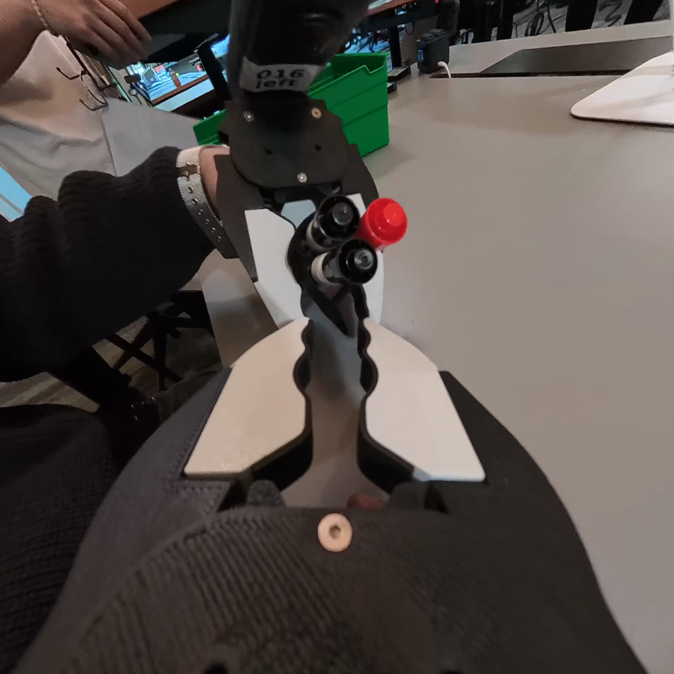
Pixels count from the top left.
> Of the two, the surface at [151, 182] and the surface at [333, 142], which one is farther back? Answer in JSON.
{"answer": "surface at [151, 182]"}
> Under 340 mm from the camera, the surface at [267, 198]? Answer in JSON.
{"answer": true}
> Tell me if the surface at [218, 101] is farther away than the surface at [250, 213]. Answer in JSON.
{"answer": true}
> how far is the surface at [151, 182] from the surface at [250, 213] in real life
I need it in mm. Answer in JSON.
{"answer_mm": 118}
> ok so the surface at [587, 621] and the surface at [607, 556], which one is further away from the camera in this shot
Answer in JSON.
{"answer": "surface at [607, 556]"}
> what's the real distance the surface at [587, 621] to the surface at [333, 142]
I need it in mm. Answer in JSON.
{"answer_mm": 213}
